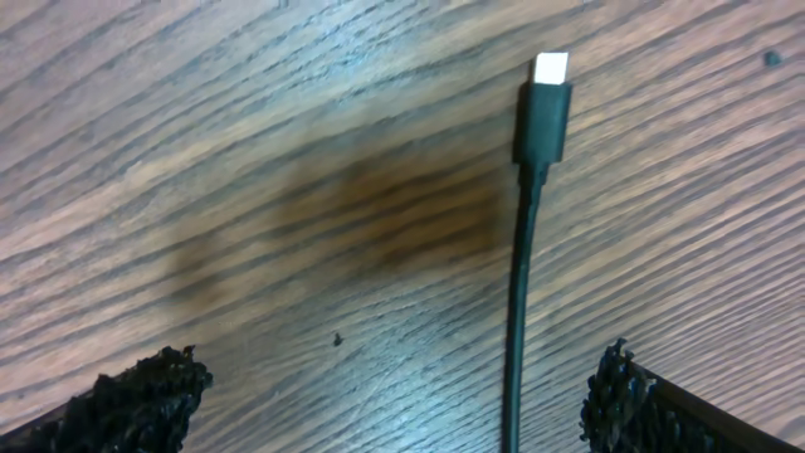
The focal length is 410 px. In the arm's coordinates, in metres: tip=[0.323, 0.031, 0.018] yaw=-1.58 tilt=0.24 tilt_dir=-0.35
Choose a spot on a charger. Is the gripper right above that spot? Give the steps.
Charger: at (542, 126)
Where the gripper would land: (391, 322)
Error right in the picture ≈ 0.038 m
Error up in the picture ≈ 0.057 m
Picture right, in the arm's axes = (cos(yaw), sin(yaw)) = (cos(-1.58), sin(-1.58)) = (-0.009, -1.000)
Picture up, in the arm's axes = (-sin(yaw), cos(yaw)) = (1.000, -0.009)
Move = error right × picture right + error up × picture up = 0.038 × (-0.009, -1.000) + 0.057 × (1.000, -0.009) = (0.057, -0.039) m
New position = tip + move = (0.323, 0.031) + (0.057, -0.039) = (0.380, -0.008) m
Length of the move = √(0.057² + (-0.039)²) = 0.069 m
Lined up (within 0.02 m)? 0.069 ≥ 0.02, so no
